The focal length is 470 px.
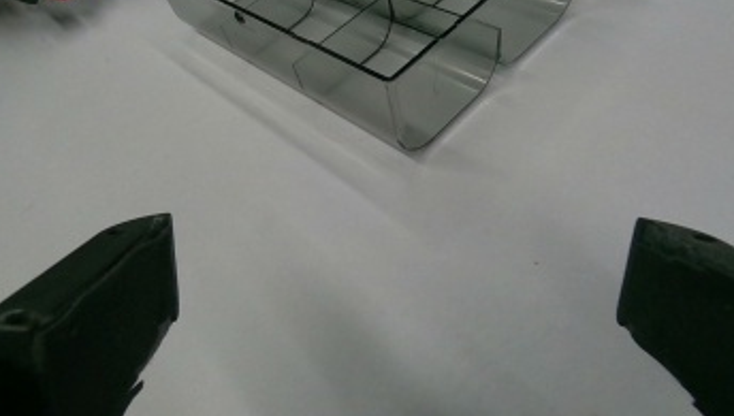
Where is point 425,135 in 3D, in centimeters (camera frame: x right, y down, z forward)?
(2.3, -2.9, 18.6)

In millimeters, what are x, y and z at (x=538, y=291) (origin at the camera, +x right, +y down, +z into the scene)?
(54, 26, 148)

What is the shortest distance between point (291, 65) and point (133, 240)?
0.143 meters

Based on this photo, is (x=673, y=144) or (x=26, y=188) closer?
(x=673, y=144)

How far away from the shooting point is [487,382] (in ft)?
0.448

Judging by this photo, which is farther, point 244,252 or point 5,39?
point 5,39

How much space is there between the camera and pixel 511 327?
0.144 meters

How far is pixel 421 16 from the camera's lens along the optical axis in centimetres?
20.5

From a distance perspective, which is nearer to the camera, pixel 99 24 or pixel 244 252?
pixel 244 252

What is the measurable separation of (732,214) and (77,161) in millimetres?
276

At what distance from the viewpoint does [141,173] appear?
0.215 meters

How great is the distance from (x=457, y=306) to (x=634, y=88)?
11.5cm

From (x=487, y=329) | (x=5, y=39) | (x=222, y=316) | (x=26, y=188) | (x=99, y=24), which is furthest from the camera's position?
(x=5, y=39)

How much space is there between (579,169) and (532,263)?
43 mm

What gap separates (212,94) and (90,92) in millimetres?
86

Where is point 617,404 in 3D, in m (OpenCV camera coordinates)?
(0.067, 0.052, 0.128)

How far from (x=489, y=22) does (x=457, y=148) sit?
1.90 inches

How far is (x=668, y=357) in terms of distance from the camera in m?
0.080

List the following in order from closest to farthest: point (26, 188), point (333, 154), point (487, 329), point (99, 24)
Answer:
point (487, 329), point (333, 154), point (26, 188), point (99, 24)

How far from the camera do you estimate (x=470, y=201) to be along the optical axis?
171mm

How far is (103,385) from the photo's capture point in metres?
0.066

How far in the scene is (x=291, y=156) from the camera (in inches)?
7.92

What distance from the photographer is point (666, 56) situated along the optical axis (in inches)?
7.52
